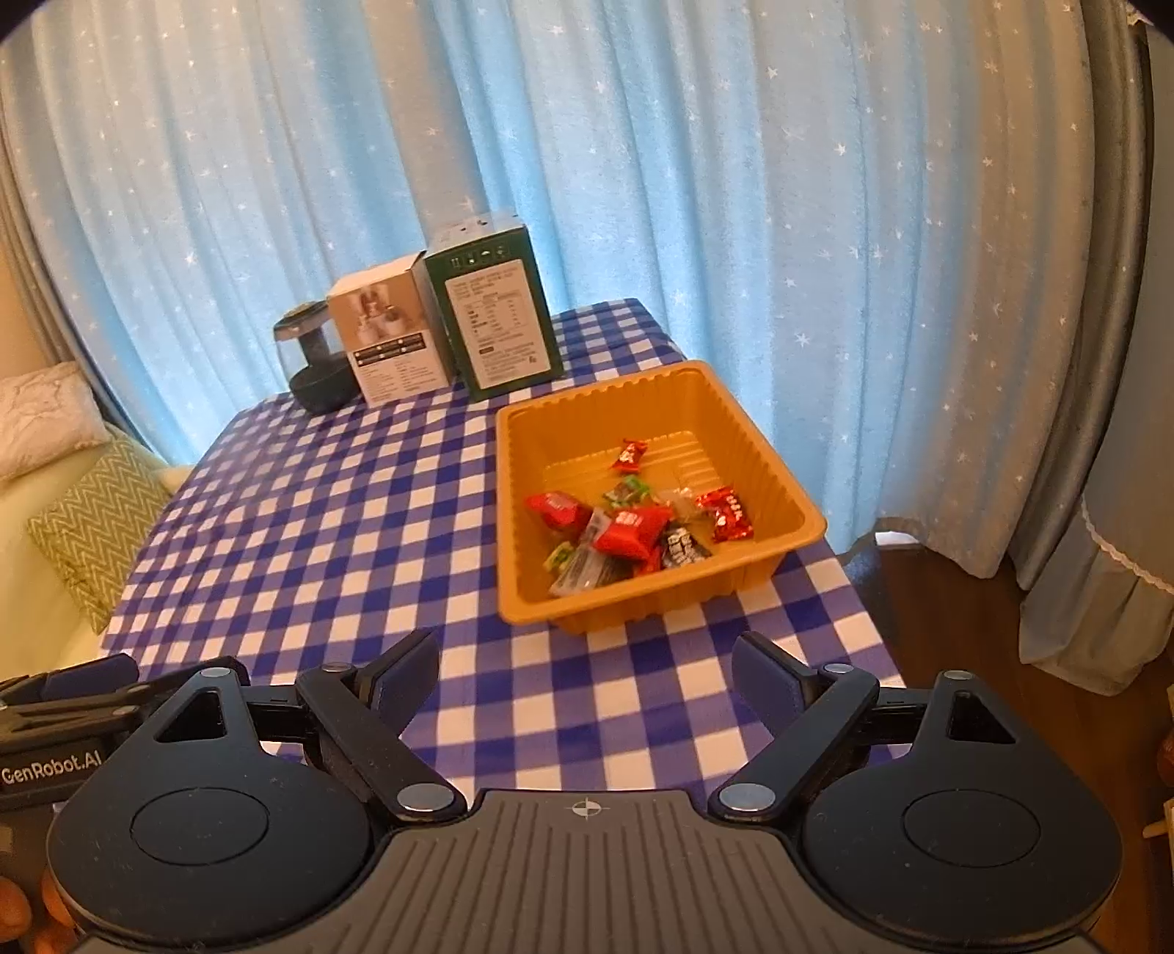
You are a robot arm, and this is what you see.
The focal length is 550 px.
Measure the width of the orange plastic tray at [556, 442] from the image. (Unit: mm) 215 millimetres
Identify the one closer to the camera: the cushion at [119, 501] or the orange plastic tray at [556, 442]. the orange plastic tray
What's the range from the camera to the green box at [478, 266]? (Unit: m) 0.588 metres
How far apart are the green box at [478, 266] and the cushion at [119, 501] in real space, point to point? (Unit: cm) 122.8 centimetres
